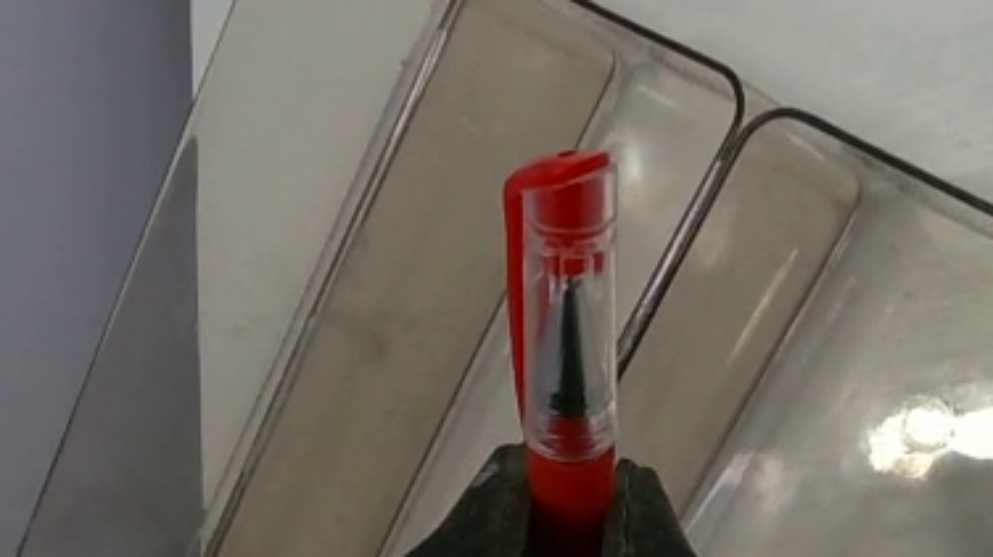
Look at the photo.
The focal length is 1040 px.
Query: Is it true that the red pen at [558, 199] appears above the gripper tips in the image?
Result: yep
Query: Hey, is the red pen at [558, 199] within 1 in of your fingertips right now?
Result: nope
